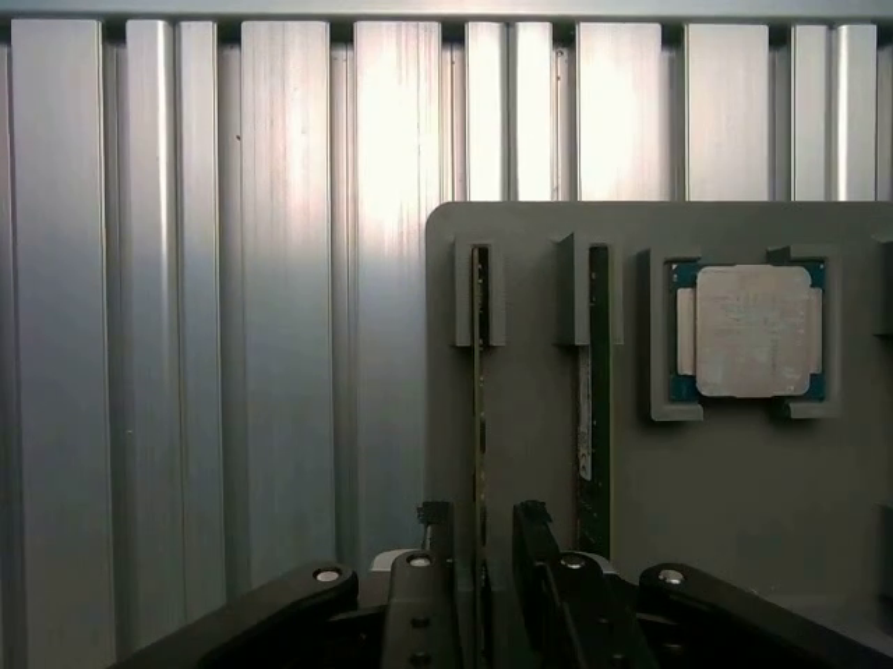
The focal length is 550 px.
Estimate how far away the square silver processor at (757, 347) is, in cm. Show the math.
Real size ≈ 4.3 cm
Edges: (757, 265), (757, 396)
Size in the image = 396 − 265 = 131 px
Distance = focal length × real size / size in the image = 550 × 4.3 / 131 = 18.1 cm
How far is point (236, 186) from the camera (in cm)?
19.6
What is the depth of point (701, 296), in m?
0.18
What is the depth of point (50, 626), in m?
0.19
